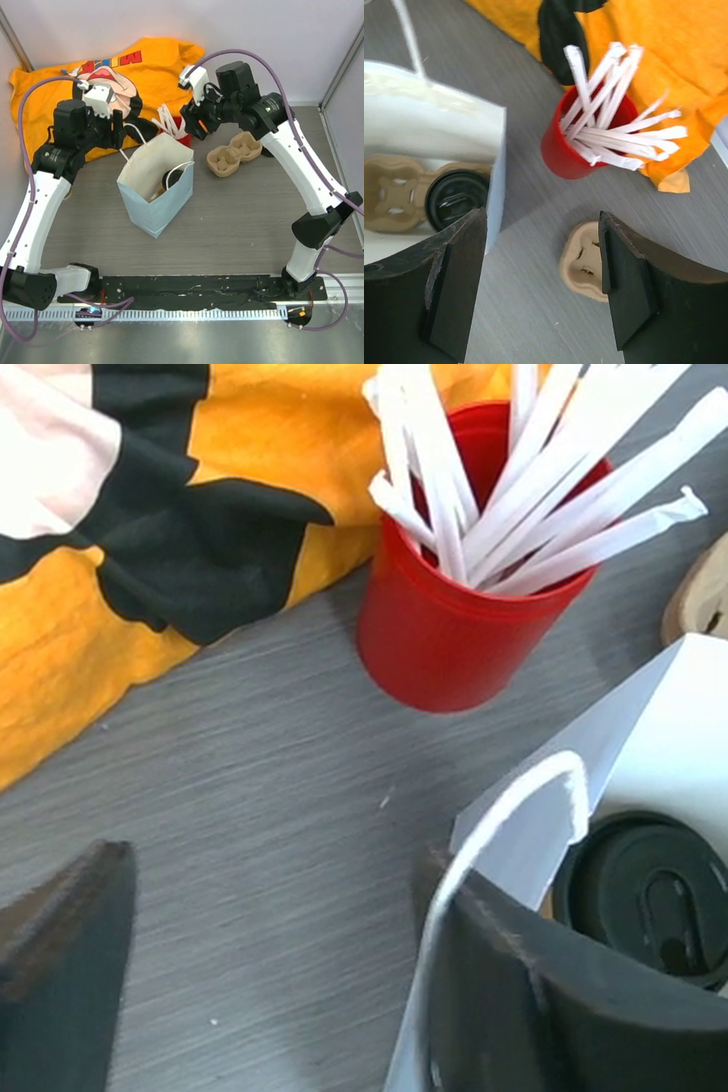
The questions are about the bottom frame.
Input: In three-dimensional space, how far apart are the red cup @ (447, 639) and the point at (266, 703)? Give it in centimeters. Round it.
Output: About 14 centimeters apart.
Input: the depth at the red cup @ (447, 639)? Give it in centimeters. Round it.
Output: Estimated at 40 centimeters.
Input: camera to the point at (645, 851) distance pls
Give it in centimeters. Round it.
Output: The point at (645, 851) sits about 35 centimeters away.
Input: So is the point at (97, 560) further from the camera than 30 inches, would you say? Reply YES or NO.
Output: NO
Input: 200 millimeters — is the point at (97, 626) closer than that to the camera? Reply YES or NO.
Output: NO
